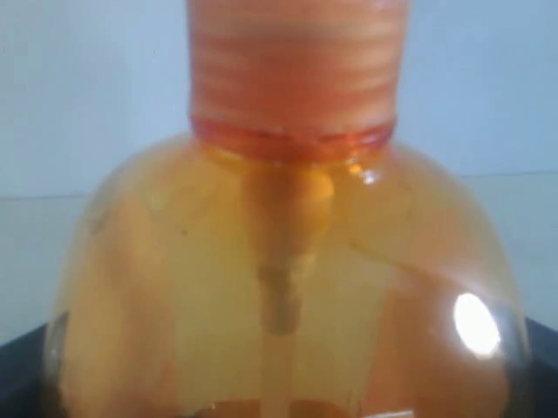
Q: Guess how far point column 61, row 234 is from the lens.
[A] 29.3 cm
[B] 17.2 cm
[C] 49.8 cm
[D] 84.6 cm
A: [C] 49.8 cm
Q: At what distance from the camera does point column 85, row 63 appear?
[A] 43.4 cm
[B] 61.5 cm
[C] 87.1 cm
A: [A] 43.4 cm
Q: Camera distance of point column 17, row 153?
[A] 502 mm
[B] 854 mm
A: [A] 502 mm
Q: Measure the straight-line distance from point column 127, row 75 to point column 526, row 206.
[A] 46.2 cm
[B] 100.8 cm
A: [A] 46.2 cm
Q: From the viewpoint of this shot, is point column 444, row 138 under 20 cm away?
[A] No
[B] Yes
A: [A] No
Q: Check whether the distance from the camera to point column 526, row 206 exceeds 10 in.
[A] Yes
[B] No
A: [A] Yes
